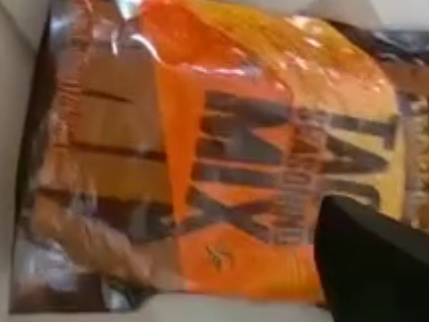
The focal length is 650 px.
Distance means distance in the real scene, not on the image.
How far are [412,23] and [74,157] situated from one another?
0.095 m

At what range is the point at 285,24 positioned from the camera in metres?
0.156

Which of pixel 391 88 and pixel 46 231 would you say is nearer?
pixel 46 231

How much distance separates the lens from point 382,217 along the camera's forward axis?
0.106 metres

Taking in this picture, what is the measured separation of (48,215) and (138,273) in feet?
0.078

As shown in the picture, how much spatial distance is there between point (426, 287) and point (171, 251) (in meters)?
0.066

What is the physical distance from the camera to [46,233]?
133mm

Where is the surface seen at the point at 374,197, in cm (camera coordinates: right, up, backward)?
(3.6, -0.8, -16.5)

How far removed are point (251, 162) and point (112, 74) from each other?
0.037m

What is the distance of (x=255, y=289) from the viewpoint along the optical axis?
15.5 cm

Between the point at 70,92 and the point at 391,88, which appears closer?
the point at 70,92

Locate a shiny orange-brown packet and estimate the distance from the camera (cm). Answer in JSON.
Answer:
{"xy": [267, 197], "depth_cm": 15.1}

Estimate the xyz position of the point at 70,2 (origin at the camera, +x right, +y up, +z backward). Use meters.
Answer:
(-0.030, 0.033, -0.132)

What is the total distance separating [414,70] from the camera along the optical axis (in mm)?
170

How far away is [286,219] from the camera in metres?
0.155

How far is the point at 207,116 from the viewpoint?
0.142m

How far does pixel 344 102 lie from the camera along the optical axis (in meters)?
0.159
